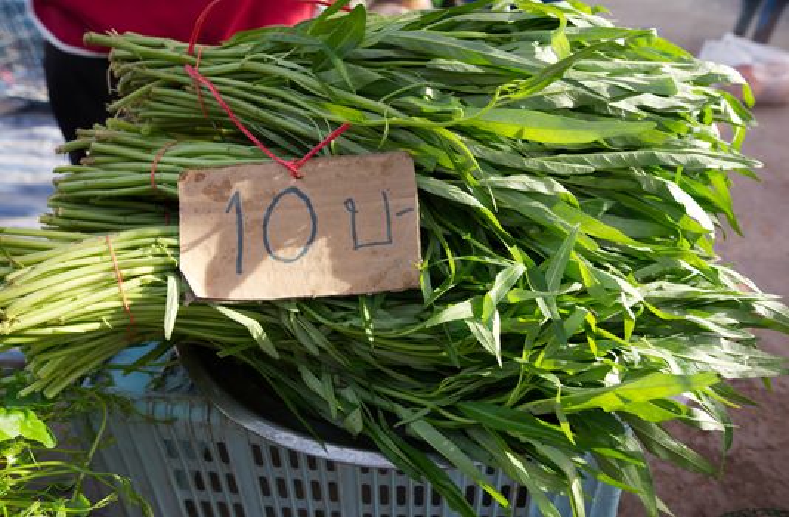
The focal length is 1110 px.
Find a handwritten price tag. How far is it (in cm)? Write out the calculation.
Position in the image: (300, 229)
Opposite edges: (182, 235), (418, 220)
Apparent span = √((418 − 182)² + (235 − 220)²) = 236 px
True span ≈ 15.7 cm
Distance = focal length × true span ÷ apparent span = 1110 × 15.7 ÷ 236 = 73.8 cm
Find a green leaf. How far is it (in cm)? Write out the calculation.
Position in the image: (550, 126)
Opposite edges: (460, 123), (652, 127)
Apparent span = √((652 − 460)² + (127 − 123)²) = 192 px
True span ≈ 12.2 cm
Distance = focal length × true span ÷ apparent span = 1110 × 12.2 ÷ 192 = 70.5 cm
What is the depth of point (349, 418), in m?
0.727
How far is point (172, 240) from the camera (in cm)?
73.9
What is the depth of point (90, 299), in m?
0.713
